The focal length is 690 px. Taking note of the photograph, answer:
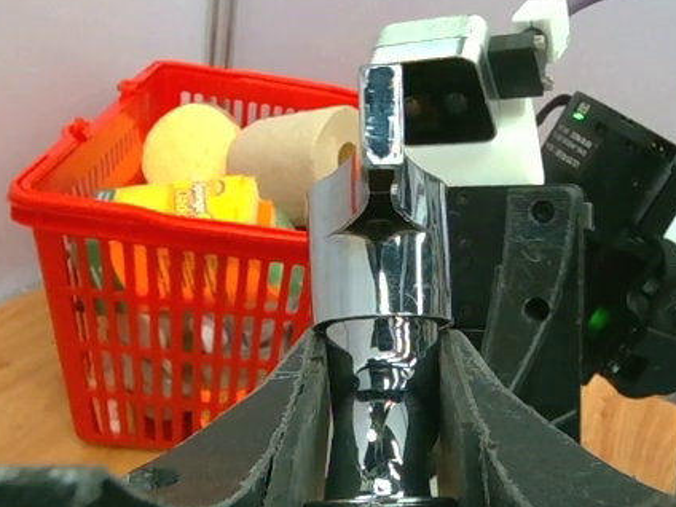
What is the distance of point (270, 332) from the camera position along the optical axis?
52.6 cm

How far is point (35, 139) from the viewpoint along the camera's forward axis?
783 mm

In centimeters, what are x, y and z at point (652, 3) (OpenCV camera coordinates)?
(33.5, -26.6, 71.0)

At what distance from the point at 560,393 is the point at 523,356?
0.025 metres

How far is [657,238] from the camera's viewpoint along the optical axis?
31.1 centimetres

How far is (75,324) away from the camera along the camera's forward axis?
523mm

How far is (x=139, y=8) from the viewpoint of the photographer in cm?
85.4

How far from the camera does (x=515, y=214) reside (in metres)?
0.221

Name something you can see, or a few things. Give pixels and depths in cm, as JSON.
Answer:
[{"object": "chrome faucet", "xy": [383, 275], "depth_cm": 12.6}]

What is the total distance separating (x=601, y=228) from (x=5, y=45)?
2.115 feet

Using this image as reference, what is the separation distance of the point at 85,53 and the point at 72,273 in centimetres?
39.4

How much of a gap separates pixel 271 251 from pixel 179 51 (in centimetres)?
56.6

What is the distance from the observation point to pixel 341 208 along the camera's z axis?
0.428 ft

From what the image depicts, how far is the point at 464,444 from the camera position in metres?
0.101

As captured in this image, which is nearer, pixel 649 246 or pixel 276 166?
pixel 649 246

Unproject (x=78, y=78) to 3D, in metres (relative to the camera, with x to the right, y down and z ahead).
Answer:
(-0.293, -0.199, 0.807)

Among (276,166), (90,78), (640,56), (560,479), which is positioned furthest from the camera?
(90,78)
